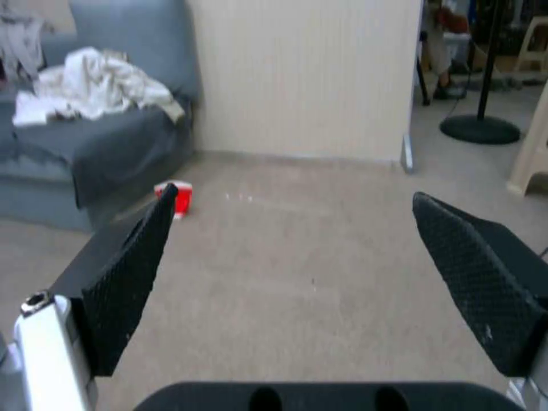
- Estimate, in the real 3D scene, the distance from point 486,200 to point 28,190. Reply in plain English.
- Straight line: 182 cm.
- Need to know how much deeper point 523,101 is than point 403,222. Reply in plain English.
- 116 cm, approximately.
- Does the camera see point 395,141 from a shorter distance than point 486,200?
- no
